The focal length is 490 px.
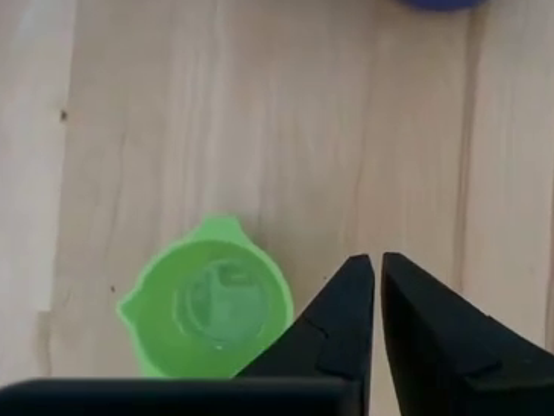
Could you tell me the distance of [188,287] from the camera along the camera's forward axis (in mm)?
227

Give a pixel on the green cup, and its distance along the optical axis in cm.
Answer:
(210, 301), 23.0 cm

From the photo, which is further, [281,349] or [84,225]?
[84,225]

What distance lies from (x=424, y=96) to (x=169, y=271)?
0.458 feet

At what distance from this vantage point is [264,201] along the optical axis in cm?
23.0

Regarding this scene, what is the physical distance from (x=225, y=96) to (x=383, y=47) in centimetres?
7.8

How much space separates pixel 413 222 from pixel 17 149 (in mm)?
186

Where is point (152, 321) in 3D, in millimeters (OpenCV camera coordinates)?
(-51, 47, 212)

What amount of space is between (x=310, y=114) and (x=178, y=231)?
82 millimetres

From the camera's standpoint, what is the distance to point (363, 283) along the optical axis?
85mm

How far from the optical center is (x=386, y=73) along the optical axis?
227 millimetres

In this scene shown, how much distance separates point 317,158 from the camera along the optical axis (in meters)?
0.229

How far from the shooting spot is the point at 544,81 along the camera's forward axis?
0.222 meters

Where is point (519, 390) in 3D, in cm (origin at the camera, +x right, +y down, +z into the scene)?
(2.2, 1.6, 4.2)

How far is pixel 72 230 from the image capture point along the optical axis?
236mm

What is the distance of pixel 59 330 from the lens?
0.773 feet

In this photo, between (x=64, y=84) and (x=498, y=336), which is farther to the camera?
(x=64, y=84)
